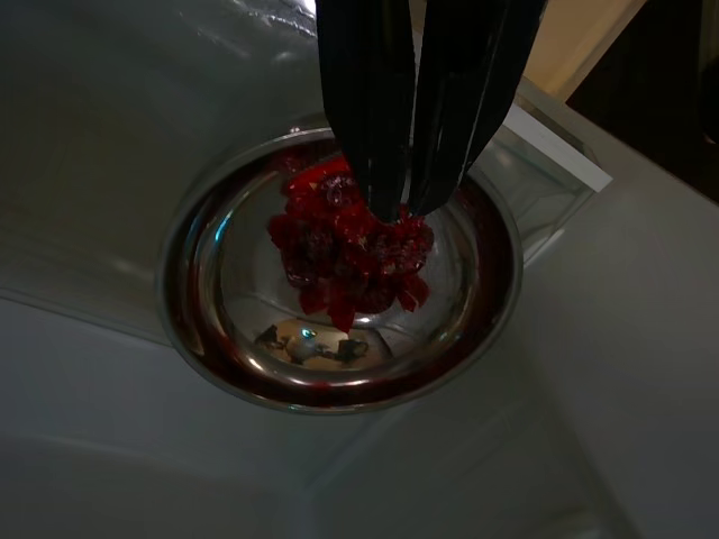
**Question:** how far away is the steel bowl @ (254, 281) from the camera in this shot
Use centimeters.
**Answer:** Roughly 24.3 centimeters from the viewpoint.

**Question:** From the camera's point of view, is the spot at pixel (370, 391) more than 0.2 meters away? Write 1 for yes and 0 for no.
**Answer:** 1

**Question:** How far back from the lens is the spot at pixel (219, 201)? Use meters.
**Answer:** 0.191 meters from the camera.

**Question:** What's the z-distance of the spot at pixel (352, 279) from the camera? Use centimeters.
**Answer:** I'd say 25.6 centimeters.

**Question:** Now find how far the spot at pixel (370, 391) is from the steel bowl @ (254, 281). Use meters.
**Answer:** They're about 0.093 meters apart.

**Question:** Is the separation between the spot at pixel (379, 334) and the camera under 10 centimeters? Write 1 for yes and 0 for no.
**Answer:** 0

